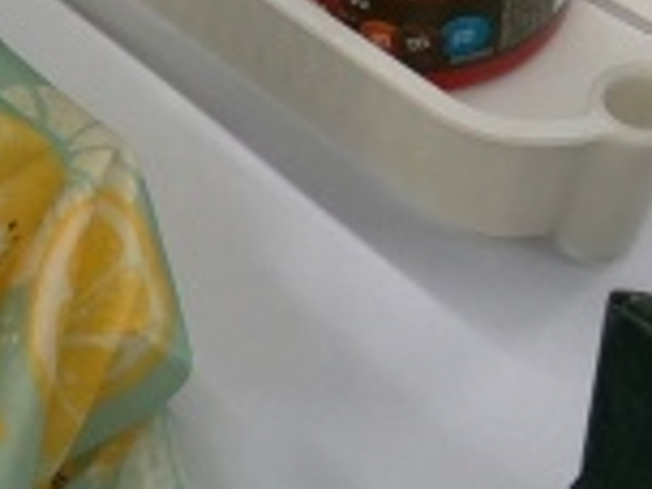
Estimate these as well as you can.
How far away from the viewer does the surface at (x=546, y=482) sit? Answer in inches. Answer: about 6.5 inches
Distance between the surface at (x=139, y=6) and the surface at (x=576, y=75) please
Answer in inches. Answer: about 4.1 inches
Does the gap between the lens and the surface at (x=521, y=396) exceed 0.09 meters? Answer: yes
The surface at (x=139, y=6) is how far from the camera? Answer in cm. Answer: about 23.3 centimeters
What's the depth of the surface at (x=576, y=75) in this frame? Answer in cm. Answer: about 21.1 centimeters
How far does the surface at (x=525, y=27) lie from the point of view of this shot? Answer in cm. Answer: about 20.3 centimeters
